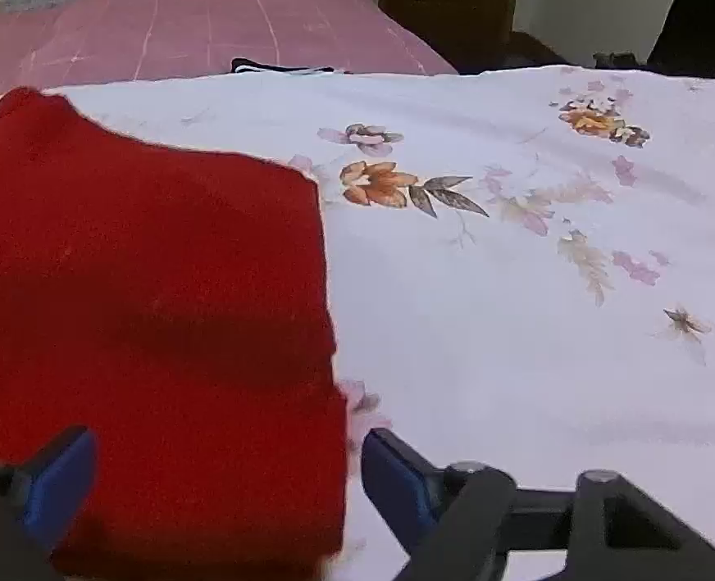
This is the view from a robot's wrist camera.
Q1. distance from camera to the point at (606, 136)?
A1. 48.6 centimetres

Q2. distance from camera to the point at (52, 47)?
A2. 121.6 centimetres

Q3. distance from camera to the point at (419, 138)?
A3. 45.2 centimetres

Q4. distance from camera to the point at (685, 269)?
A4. 35.8 centimetres

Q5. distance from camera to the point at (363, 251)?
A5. 34.2 centimetres

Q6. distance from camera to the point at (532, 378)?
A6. 27.9 centimetres

